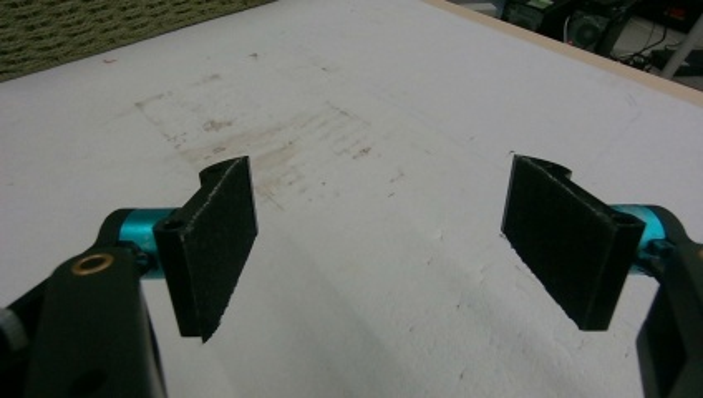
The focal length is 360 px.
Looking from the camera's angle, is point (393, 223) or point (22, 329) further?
point (393, 223)

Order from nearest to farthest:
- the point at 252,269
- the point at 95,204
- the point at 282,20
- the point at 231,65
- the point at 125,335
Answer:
1. the point at 125,335
2. the point at 252,269
3. the point at 95,204
4. the point at 231,65
5. the point at 282,20

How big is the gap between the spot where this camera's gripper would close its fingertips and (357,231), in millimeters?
101

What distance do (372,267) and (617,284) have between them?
0.428ft

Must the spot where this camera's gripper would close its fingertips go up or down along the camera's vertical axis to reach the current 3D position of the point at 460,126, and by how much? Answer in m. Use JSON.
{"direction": "up", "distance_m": 0.063}

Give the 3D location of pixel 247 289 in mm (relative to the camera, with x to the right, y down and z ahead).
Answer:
(-53, 47, 186)

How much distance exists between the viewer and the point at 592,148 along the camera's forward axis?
0.268m

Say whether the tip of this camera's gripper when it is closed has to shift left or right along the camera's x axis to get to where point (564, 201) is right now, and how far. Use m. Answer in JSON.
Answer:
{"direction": "right", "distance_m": 0.042}

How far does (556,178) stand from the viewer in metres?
0.090

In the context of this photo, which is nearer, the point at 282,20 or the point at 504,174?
the point at 504,174

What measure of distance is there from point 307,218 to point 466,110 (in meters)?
0.170

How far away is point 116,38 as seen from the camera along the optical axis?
35.3 centimetres

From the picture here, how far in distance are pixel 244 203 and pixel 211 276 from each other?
28mm

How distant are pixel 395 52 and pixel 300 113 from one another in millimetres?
141

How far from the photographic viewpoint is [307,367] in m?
0.161

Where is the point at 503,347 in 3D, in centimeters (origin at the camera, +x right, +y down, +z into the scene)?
(7.1, 7.0, 16.8)

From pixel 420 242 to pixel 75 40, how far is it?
36.2 cm

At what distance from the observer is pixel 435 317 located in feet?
0.583

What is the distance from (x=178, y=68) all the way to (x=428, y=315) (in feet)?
1.028

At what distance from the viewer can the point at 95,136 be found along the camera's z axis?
10.53 inches

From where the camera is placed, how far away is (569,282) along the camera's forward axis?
84mm

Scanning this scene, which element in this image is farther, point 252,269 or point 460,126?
point 460,126

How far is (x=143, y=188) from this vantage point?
0.233 metres

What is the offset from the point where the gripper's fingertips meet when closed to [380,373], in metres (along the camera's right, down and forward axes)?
(0.004, 0.071, 0.047)

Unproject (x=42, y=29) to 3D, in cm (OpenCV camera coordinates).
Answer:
(-26.8, -14.7, 31.1)

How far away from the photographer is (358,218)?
21.9cm

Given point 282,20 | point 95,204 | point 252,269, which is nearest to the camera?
point 252,269
